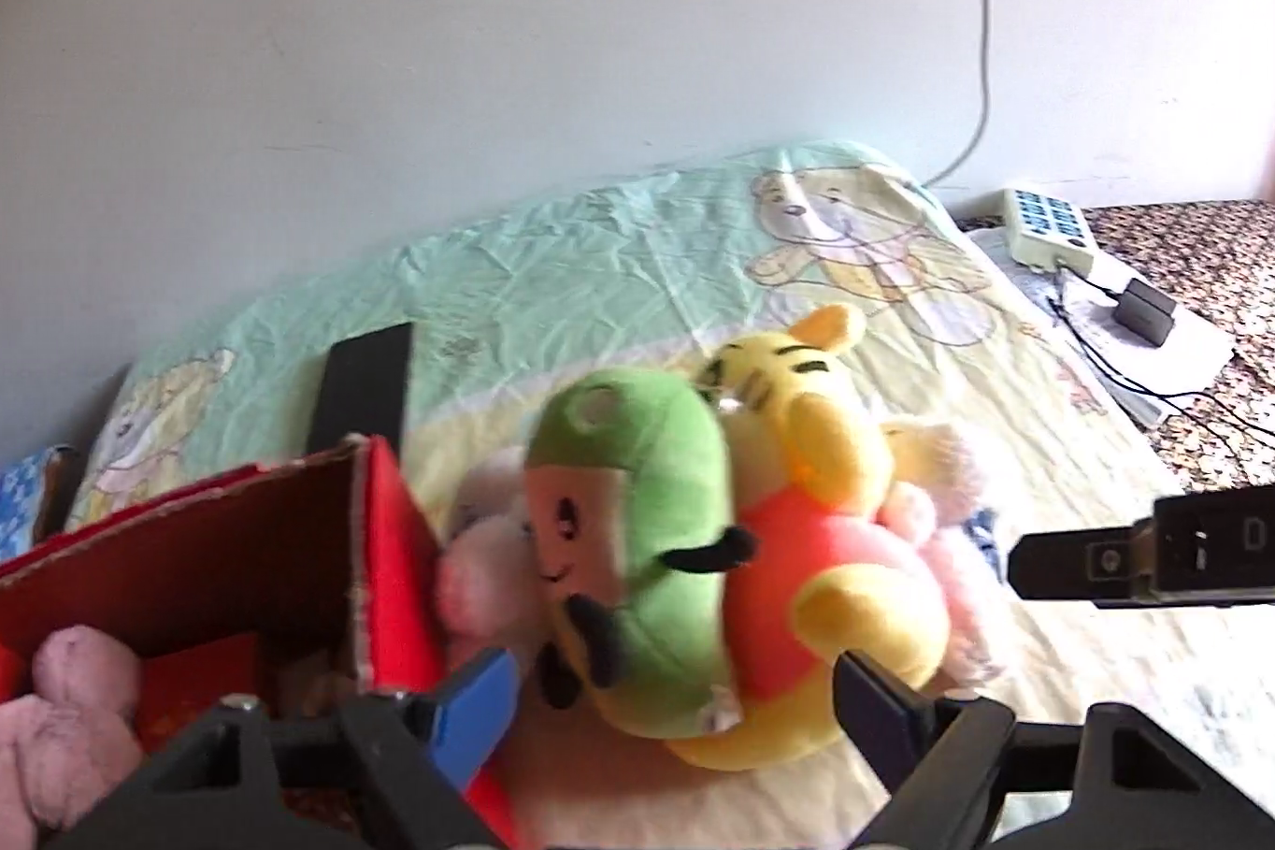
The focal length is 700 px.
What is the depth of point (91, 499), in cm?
44.8
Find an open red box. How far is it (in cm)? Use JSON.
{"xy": [380, 562], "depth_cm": 24.6}
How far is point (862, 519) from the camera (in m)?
0.249
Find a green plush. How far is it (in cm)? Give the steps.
Pixel: (651, 525)
Edge pixels: (611, 369), (669, 739)
Apparent span = sqrt((669 - 611)^2 + (739 - 369)^2) = 375 px
True span ≈ 12.5 cm
Distance = focal length * true span / apparent span = 700 * 12.5 / 375 = 23.3 cm
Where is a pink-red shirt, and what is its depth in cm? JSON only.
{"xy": [835, 554], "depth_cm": 23.4}
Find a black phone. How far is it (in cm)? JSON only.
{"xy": [366, 389], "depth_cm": 47.3}
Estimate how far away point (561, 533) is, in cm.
22.2
